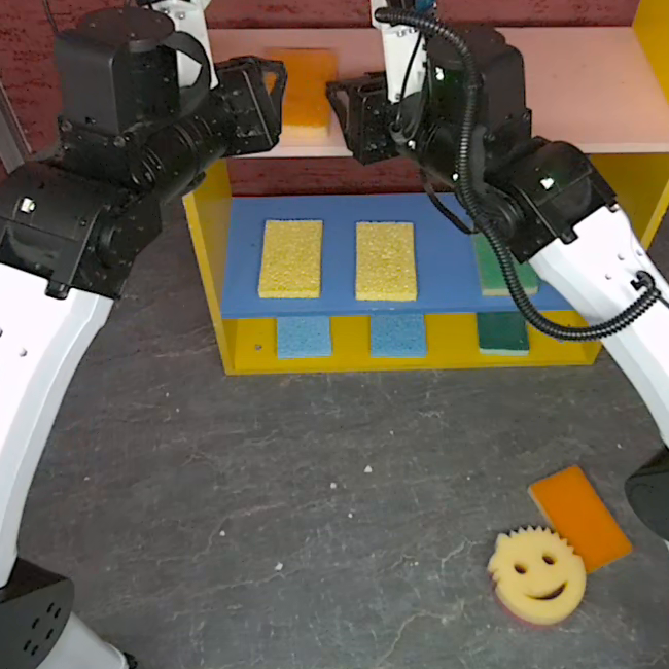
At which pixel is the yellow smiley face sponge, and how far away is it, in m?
(534, 574), 0.825 m
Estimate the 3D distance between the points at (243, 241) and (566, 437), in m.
0.49
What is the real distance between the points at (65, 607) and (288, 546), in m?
0.42
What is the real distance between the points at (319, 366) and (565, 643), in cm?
44.6
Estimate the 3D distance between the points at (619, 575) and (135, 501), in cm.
58.1
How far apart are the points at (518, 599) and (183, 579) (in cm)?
37.5
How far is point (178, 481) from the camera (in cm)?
93.2
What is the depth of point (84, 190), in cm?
42.5
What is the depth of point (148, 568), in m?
0.86
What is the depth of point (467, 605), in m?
0.84
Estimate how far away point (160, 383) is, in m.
1.02
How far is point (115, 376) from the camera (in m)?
1.02
